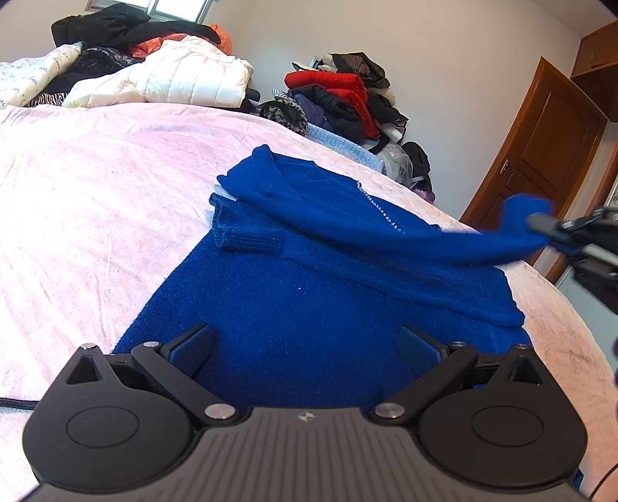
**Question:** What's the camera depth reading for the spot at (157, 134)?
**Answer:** ~36.2 centimetres

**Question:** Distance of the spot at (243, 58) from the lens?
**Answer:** ~227.2 centimetres

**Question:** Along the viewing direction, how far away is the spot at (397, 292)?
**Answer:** ~23.6 centimetres

